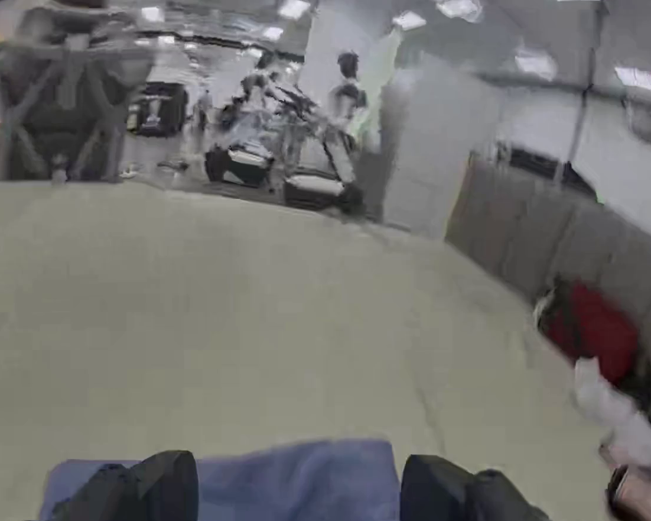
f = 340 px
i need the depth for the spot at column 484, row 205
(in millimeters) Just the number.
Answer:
1088
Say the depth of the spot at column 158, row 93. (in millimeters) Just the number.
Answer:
6053
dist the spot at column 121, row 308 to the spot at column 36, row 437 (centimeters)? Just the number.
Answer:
20.3
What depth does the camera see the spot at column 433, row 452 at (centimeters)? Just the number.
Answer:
28.8
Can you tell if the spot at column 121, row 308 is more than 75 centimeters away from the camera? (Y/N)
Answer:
N
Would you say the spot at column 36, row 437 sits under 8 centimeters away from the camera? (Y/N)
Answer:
N
